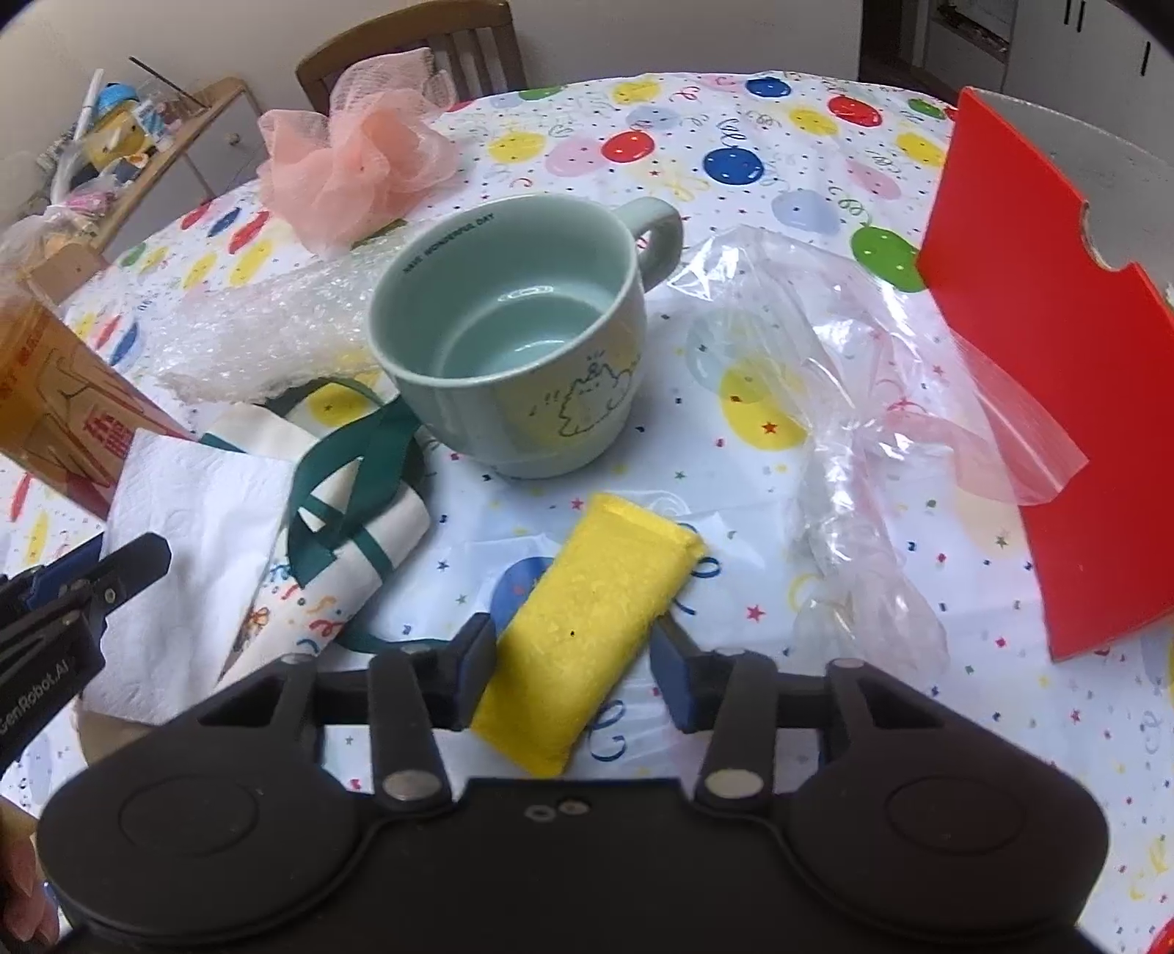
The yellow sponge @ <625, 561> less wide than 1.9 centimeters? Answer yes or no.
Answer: No.
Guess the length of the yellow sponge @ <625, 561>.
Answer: Around 8.6 centimeters.
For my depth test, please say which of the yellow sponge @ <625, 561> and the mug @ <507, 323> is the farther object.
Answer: The mug.
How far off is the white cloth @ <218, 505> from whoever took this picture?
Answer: Around 19.2 centimeters.
